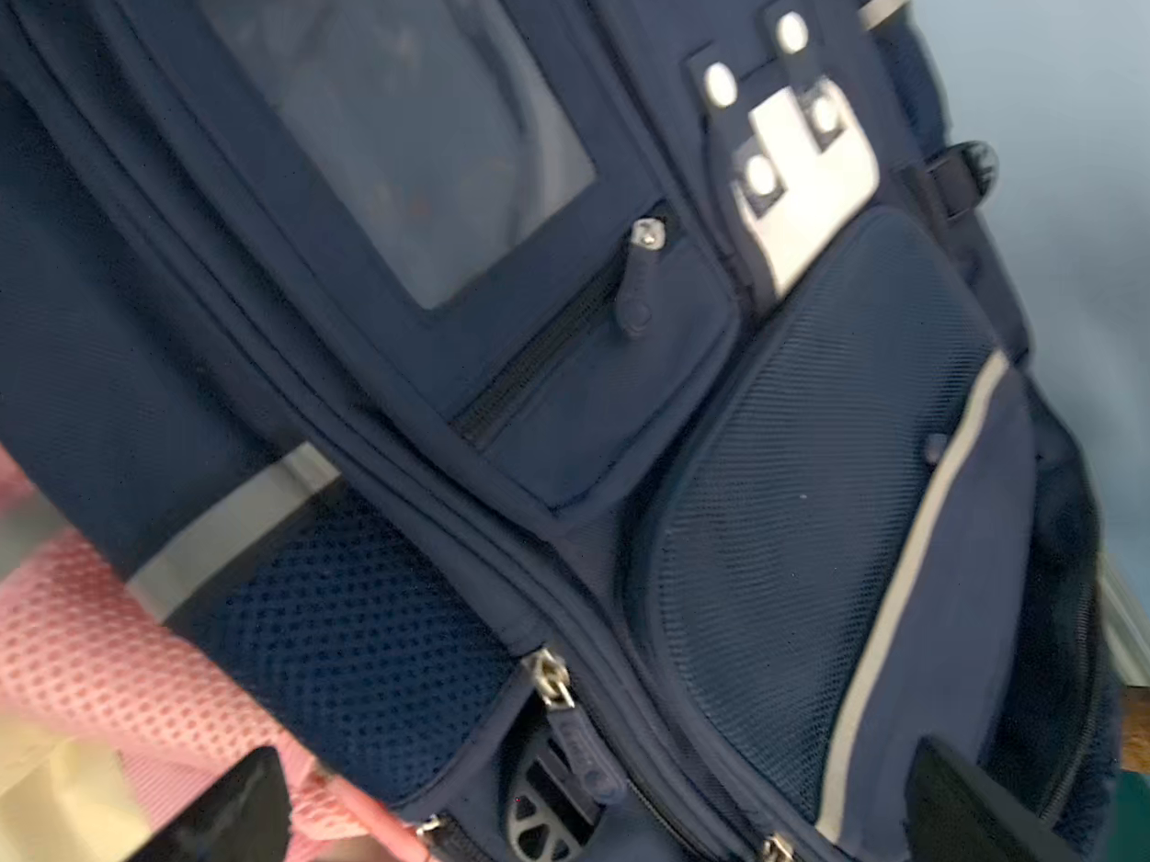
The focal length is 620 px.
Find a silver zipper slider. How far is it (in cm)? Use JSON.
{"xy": [593, 762], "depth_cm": 15.2}
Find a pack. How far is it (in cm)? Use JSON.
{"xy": [409, 196], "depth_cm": 15.5}
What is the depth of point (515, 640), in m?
0.149
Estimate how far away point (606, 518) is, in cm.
16.9
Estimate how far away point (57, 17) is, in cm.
12.3
